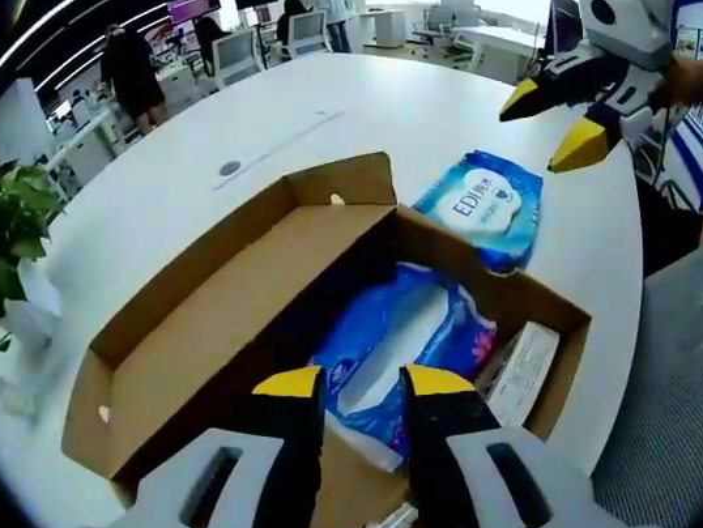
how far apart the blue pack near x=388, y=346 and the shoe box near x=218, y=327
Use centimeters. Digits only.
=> 11.0
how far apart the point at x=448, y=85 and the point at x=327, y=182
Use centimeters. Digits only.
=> 52.4
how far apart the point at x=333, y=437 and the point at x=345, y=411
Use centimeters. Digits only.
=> 5.8
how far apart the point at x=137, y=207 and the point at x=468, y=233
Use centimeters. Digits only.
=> 53.6
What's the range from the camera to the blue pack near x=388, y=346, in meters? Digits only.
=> 0.161
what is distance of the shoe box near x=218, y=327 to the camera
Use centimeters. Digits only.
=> 16.5
